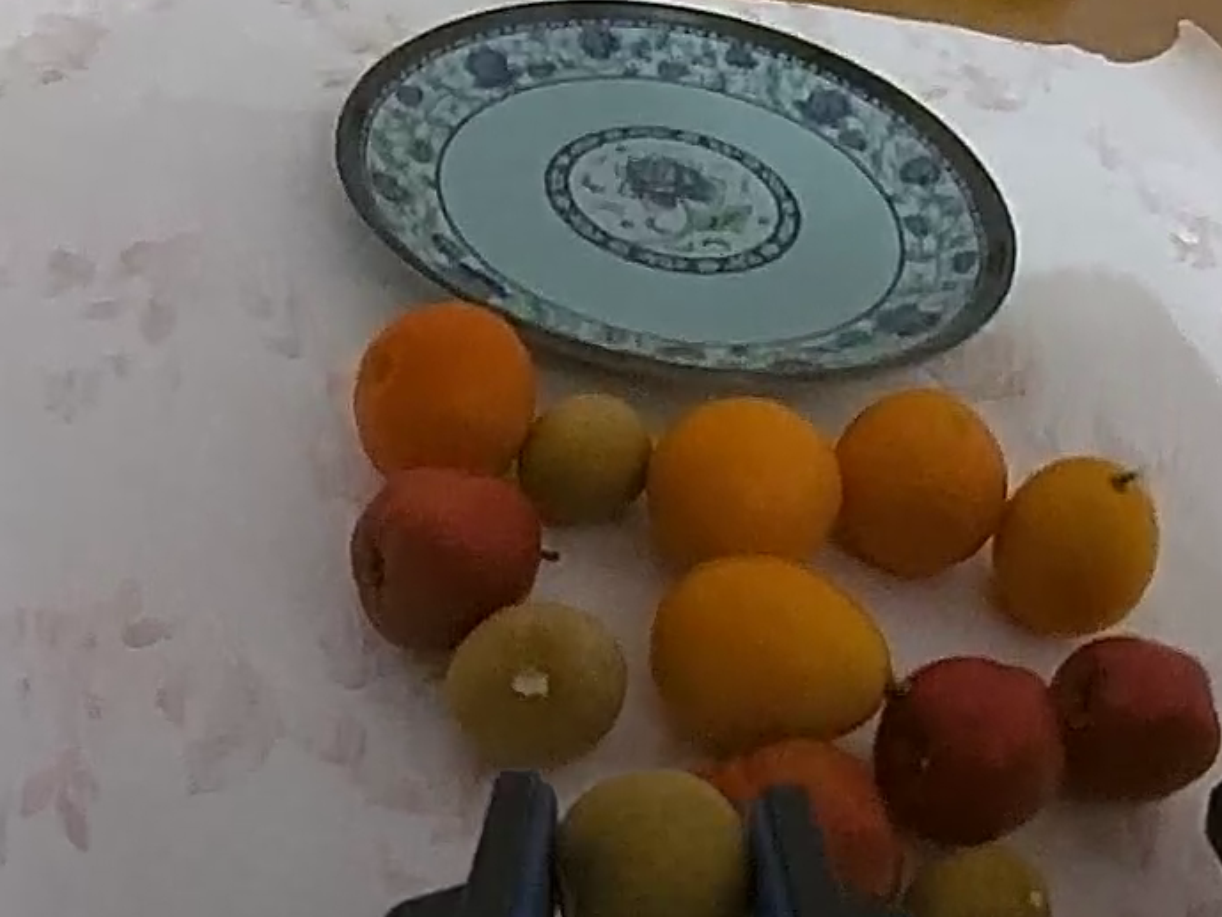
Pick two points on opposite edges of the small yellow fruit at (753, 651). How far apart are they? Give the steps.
Actual size ≈ 3.6 cm
Edge pixels: (651, 669), (879, 631)
Apparent size = √((879 - 651)² + (669 - 631)²) = 231 px
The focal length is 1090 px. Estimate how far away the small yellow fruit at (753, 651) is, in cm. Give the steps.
Depth = focal length × actual size / apparent size = 1090 × 3.6 / 231 = 17.0 cm
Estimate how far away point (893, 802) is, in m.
0.165
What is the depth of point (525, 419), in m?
0.195
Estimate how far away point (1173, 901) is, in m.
0.174
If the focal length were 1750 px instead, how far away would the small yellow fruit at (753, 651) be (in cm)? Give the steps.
Depth = focal length × actual size / apparent size = 1750 × 3.6 / 231 = 27.3 cm
